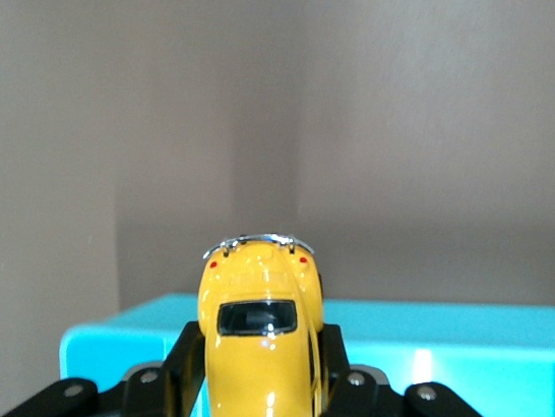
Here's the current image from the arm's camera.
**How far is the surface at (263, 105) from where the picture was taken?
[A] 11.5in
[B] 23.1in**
[A]

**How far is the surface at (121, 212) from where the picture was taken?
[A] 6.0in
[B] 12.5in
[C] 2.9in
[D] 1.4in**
[B]

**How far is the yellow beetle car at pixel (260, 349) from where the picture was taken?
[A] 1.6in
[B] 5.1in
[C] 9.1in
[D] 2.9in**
[B]

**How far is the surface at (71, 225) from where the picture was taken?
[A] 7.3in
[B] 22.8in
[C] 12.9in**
[C]

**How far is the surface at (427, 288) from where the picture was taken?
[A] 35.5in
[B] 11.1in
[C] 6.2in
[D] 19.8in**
[B]

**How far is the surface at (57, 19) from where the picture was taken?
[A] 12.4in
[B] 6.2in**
[A]

